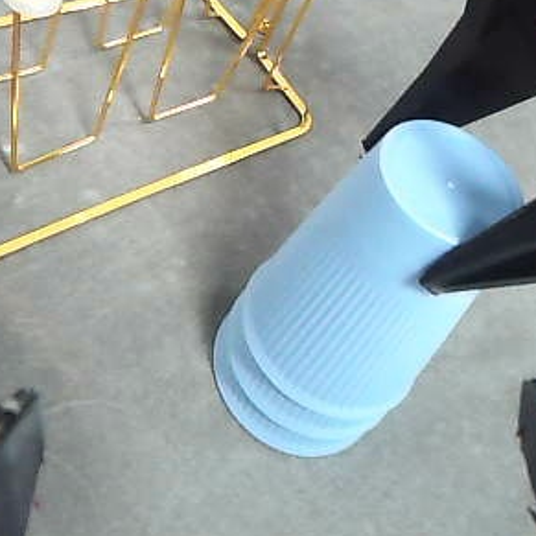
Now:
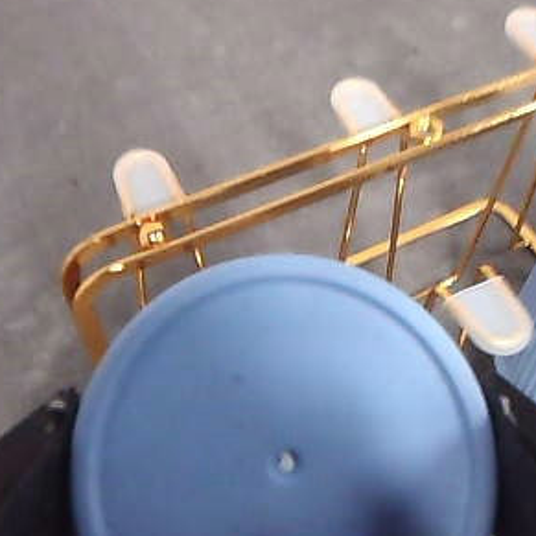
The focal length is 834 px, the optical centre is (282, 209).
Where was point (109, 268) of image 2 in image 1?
out of view
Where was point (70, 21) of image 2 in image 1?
out of view
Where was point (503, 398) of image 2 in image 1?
on the gripper
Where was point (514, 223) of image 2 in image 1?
out of view
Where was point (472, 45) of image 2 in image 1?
out of view
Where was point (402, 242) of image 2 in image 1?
out of view
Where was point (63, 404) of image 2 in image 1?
on the gripper
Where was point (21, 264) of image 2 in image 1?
out of view
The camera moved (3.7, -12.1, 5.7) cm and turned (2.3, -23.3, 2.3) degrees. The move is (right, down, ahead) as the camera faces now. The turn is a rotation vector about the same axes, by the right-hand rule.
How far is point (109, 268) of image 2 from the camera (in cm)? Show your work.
Same point in image 1: out of view, so can't triangulate
Depth ≈ 22.5 cm
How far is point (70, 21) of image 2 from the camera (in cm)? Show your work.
Same point in image 1: out of view, so can't triangulate
Depth ≈ 53.7 cm
